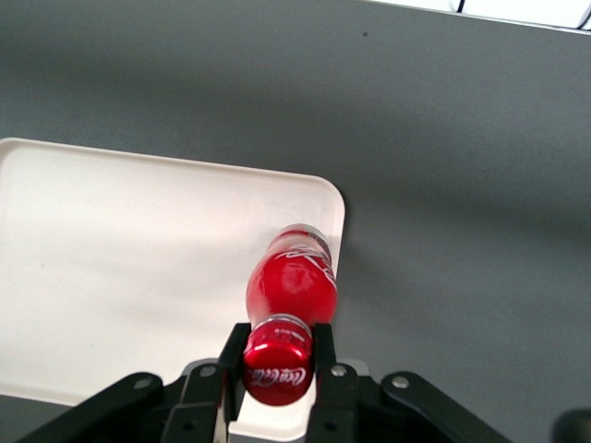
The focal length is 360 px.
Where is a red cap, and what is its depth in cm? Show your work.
Pixel: (278, 353)
Endpoints: (277, 315), (277, 405)
Span in pixels = 405 - 315 = 90 px
Real span ≈ 3.2 cm
Distance = focal length * real span / span in pixels = 360 * 3.2 / 90 = 12.8 cm
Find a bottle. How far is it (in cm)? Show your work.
Pixel: (292, 286)
Endpoints: (248, 313), (332, 316)
Span in pixels = sqrt((332 - 248)^2 + (316 - 313)^2) = 84 px
Real span ≈ 4.0 cm
Distance = focal length * real span / span in pixels = 360 * 4.0 / 84 = 17.1 cm
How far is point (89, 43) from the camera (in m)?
0.37
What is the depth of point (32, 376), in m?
0.37
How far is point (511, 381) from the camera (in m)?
0.35
